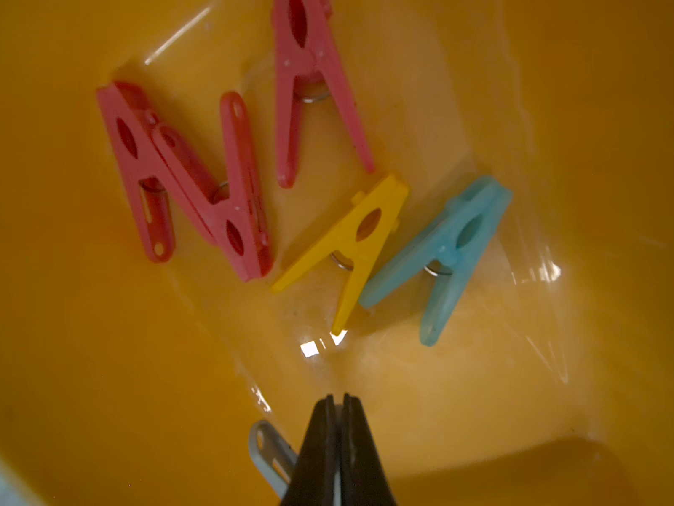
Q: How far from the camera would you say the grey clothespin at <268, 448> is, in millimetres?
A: about 99 millimetres
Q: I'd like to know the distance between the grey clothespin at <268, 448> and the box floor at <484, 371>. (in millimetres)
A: about 88 millimetres
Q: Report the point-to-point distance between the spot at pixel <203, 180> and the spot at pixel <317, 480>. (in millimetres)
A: about 94 millimetres
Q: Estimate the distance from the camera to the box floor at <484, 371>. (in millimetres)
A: about 115 millimetres
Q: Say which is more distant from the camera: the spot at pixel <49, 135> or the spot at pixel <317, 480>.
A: the spot at pixel <49, 135>
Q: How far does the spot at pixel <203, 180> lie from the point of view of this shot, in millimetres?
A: about 104 millimetres
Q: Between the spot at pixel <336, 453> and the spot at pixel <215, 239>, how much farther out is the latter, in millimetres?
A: about 30 millimetres
